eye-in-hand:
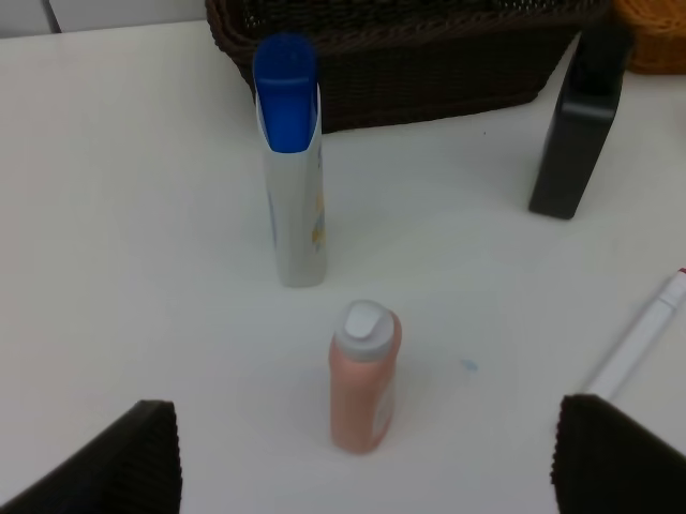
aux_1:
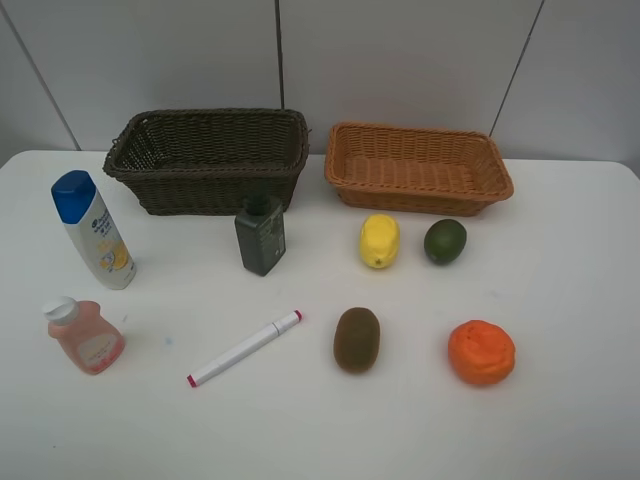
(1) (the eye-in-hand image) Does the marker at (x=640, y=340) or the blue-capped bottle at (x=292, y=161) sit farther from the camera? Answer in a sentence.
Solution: Of the marker at (x=640, y=340) and the blue-capped bottle at (x=292, y=161), the one farther from the camera is the marker.
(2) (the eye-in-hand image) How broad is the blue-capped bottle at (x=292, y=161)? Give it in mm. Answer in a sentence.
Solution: Side to side, the width of the blue-capped bottle at (x=292, y=161) is about 32 mm.
